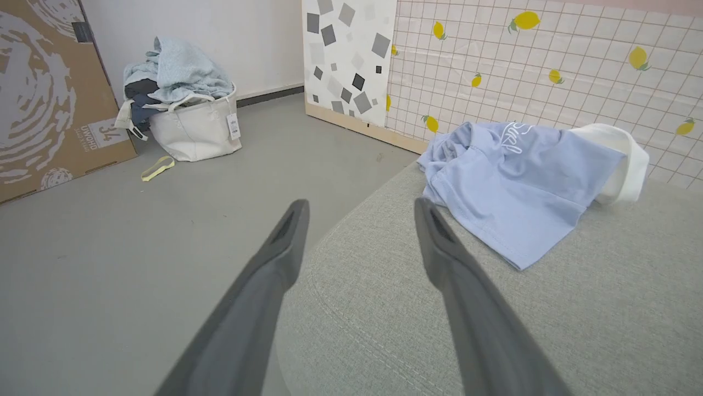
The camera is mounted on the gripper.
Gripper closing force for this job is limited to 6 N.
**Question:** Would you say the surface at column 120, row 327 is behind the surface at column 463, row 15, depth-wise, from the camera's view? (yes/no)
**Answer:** no

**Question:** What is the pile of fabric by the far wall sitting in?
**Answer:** a white bag

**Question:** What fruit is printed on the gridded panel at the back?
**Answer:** lemons

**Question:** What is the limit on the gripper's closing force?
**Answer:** The closing force is limited to 6 N.

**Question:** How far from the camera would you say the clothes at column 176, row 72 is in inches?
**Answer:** 36.1

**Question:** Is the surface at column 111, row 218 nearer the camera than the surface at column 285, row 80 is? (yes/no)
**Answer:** yes

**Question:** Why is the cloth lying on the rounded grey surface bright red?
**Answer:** It isn't red; the cloth on the grey surface is light blue.

